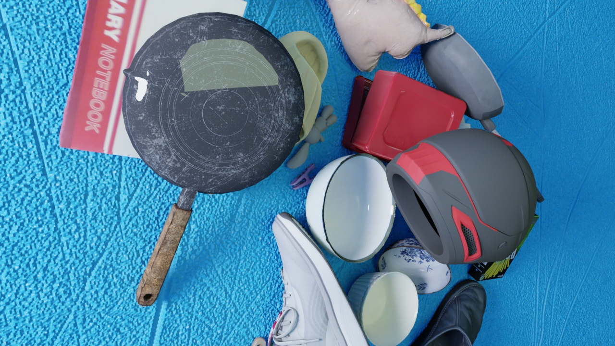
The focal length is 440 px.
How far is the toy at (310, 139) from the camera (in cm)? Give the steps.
Endpoints: (332, 107), (291, 168)
Actual span ~ 10.7 cm
Apparent span = sqrt((332 - 291)**2 + (168 - 107)**2) = 73 px
Depth = focal length * actual span / apparent span = 440 * 10.7 / 73 = 64.5 cm
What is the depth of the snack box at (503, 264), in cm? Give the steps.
Endpoints: (467, 272), (538, 216)
Actual span ~ 17.2 cm
Apparent span = sqrt((538 - 467)**2 + (272 - 216)**2) = 90 px
Depth = focal length * actual span / apparent span = 440 * 17.2 / 90 = 84.1 cm
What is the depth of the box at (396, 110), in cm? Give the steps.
Endpoints: (352, 93), (459, 127)
Actual span ~ 17.4 cm
Apparent span = sqrt((459 - 352)**2 + (127 - 93)**2) = 112 px
Depth = focal length * actual span / apparent span = 440 * 17.4 / 112 = 68.4 cm
